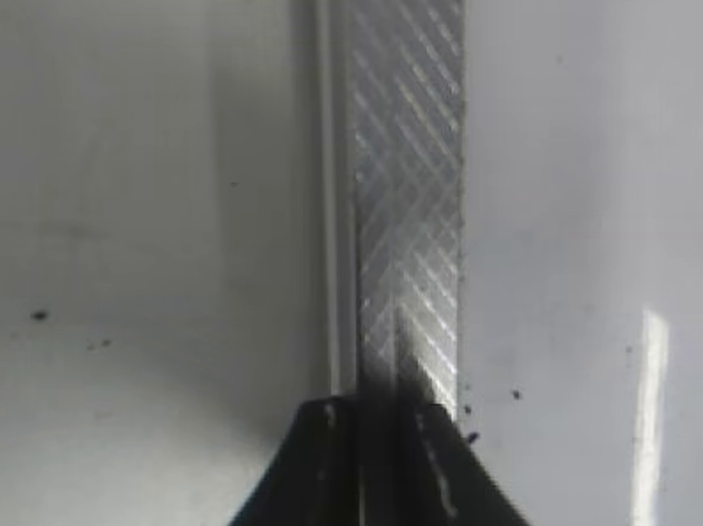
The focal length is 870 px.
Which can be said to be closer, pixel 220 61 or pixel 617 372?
pixel 220 61

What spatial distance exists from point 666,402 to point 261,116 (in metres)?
0.076

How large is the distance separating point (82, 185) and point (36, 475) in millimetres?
39

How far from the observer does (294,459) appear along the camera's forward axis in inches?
3.91

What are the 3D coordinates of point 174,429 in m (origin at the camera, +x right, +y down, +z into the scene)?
(-0.023, 0.022, 0.116)

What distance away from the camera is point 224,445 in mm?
119

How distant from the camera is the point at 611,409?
0.431 ft

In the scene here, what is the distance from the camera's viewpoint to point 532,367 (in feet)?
0.412

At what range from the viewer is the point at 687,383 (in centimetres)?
13.4

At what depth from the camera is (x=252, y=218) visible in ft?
0.366

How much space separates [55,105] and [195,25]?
1.9 cm

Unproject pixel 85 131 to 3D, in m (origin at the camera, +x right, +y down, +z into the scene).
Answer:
(-0.031, -0.016, 0.103)

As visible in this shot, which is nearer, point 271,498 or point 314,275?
point 271,498

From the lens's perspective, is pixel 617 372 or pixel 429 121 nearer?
pixel 429 121

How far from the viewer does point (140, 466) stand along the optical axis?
11.7cm

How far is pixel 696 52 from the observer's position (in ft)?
0.390

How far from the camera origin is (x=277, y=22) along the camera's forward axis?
0.105 meters

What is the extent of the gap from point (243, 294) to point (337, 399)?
0.019 m

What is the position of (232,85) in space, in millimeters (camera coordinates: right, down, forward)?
(-15, -22, 106)

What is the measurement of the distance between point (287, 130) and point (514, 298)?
0.130ft

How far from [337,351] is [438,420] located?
0.052ft
